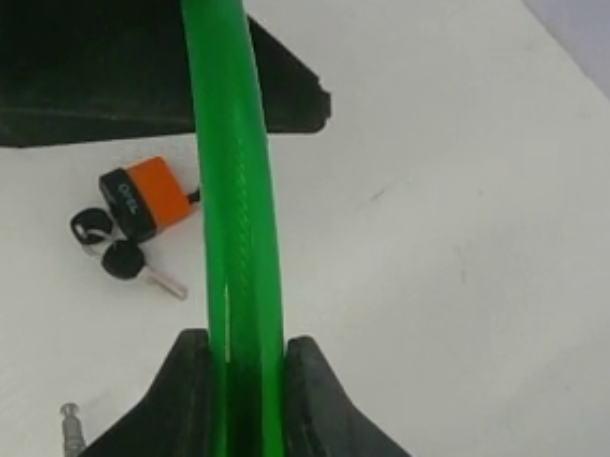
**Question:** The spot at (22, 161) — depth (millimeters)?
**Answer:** Estimated at 522 mm.

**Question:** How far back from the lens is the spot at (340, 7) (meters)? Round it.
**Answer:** I'd say 0.61 m.

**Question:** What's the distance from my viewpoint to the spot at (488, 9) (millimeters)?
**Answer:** 626 mm, roughly.

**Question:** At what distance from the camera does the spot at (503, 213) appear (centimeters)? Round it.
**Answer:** About 56 cm from the camera.

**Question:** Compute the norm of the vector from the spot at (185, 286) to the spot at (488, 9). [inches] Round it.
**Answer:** Just about 12 in.

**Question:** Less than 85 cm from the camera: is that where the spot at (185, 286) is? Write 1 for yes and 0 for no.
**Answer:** 1

